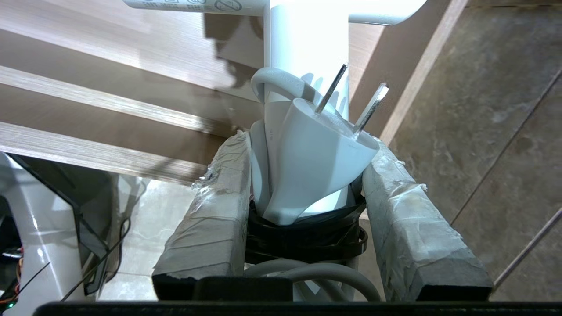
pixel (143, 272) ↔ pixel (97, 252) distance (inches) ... 14
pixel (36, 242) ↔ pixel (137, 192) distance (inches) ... 11
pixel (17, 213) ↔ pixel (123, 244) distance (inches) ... 15
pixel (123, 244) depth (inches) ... 34
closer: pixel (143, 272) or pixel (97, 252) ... pixel (97, 252)
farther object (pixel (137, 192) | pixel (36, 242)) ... pixel (137, 192)
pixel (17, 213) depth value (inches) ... 20
